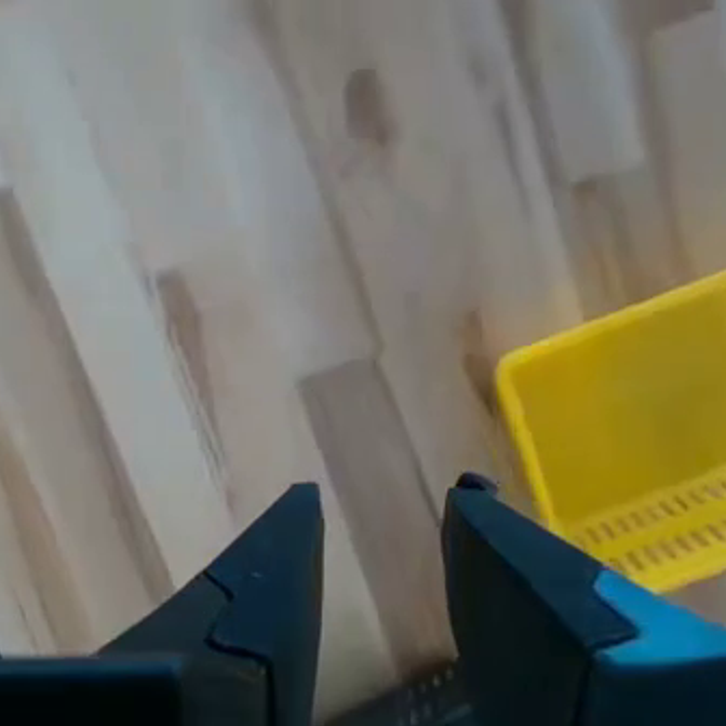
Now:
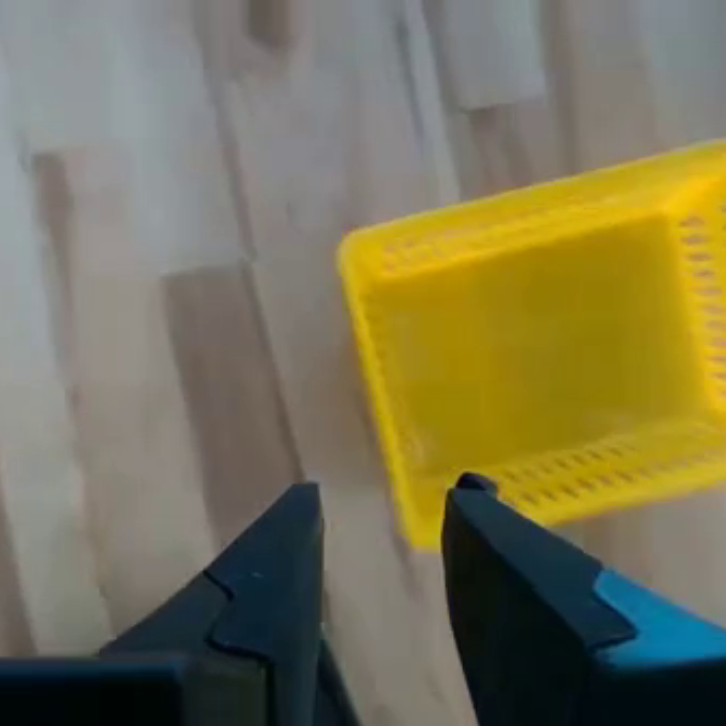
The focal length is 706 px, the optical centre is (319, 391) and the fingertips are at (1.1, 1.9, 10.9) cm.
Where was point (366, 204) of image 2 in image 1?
[483, 285]
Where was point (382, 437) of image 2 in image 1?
[539, 500]
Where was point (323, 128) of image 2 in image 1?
[434, 217]
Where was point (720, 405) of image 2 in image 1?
out of view
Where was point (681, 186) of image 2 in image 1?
out of view
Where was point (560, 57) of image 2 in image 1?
[657, 126]
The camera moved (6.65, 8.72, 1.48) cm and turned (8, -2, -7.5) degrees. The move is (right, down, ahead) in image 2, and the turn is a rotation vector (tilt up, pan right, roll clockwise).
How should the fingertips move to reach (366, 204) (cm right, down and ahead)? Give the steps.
Same point in image 1: (483, 285)
Lens distortion: small
Corrected for the turn = (483, 285) rotated by (-8, 2, 7.5) degrees = (514, 407)
Parallax in y = 407 − 204 = 203 px
Pixels from centre = 407 − 391 = 16 px
Depth = (focal length × move down − pixels from centre × move ahead) / parallax = (706 × 8.72 − 16 × 1.48) / 203 = (6156.32 − 23.68) / 203 = 6132.64 / 203 = 30.2 cm
Right of the camera = (x − centre x) × depth / focal length = (366 − 319) × 30.2 / 706 = 2.0 cm
Down from the camera = (y − centre y) × depth / focal length = (204 − 391) × 30.2 / 706 = -8.0 cm
From the fingertips = (right, down, depth) − fingertips = (2.0, -8.0, 30.2) − (1.1, 1.9, 10.9) = (0.9, -9.9, 19.3) cm
Between the fingers? no
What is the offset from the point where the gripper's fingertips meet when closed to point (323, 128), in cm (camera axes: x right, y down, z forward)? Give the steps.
Same point in image 1: (434, 217)
Lens distortion: small
Corrected for the turn = (434, 217) rotated by (-8, 2, 7.5) degrees = (472, 335)
Parallax in y = 335 − 128 = 207 px
Pixels from centre = 335 − 391 = -56 px
Depth = (focal length × move down − pixels from centre × move ahead) / parallax = (706 × 8.72 − (-56) × 1.48) / 207 = (6156.32 − (-82.88)) / 207 = 6239.2 / 207 = 30.1 cm
Right of the camera = (x − centre x) × depth / focal length = (323 − 319) × 30.1 / 706 = 0.2 cm
Down from the camera = (y − centre y) × depth / focal length = (128 − 391) × 30.1 / 706 = -11.2 cm
From the fingertips = (right, down, depth) − fingertips = (0.2, -11.2, 30.1) − (1.1, 1.9, 10.9) = (-0.9, -13.1, 19.2) cm
Between the fingers? no
